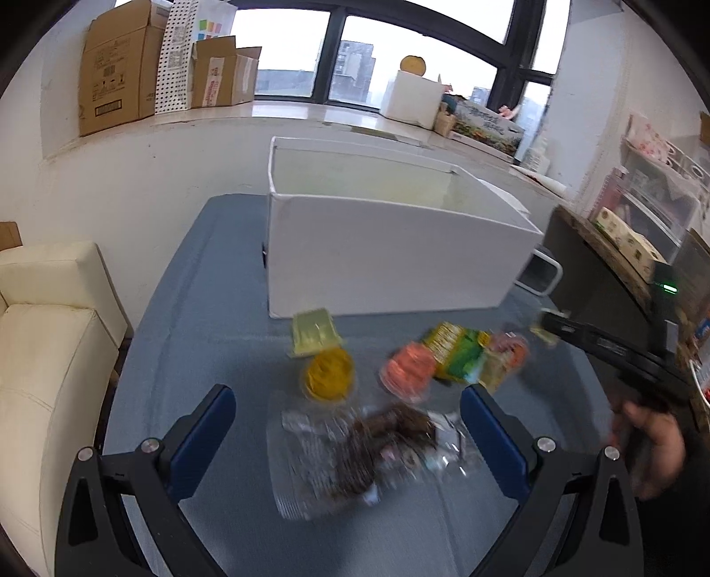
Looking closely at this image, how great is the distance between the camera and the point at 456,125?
665mm

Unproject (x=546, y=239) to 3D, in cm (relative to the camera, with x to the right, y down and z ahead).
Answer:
(59.6, -20.7, 65.1)

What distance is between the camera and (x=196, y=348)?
0.661 ft

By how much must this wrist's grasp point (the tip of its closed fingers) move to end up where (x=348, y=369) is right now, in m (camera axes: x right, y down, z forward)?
(-0.001, 0.010, 0.066)

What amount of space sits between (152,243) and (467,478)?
697 mm

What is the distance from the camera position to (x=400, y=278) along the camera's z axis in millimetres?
241

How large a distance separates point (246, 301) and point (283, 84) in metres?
0.934

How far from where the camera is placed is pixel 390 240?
0.675 feet

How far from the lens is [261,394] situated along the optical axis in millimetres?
188

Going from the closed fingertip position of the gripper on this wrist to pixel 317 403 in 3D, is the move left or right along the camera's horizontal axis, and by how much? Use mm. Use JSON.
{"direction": "left", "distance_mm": 24}

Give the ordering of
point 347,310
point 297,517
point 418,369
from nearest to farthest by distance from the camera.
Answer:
point 297,517, point 418,369, point 347,310

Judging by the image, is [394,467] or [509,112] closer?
[394,467]

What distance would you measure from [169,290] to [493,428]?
29.1 cm

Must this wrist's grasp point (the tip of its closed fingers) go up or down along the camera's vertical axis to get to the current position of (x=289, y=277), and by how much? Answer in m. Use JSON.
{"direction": "up", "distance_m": 0.059}

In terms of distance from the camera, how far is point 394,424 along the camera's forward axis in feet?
0.586

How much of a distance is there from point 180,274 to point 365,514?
0.283 metres

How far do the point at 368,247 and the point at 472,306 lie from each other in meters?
0.172

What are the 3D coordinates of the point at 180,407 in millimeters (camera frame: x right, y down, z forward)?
(-124, 73, 163)

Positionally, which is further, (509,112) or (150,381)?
(509,112)

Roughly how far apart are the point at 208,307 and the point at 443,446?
23.5cm

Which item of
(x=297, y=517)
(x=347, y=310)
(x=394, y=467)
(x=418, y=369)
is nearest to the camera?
(x=297, y=517)

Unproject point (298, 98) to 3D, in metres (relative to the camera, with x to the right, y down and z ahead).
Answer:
(-0.182, -0.747, 0.751)

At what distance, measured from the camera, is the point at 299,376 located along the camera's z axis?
20.7 cm

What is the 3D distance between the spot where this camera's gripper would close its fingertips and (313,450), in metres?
0.076

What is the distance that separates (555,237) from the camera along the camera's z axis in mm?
648

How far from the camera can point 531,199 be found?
55.4cm
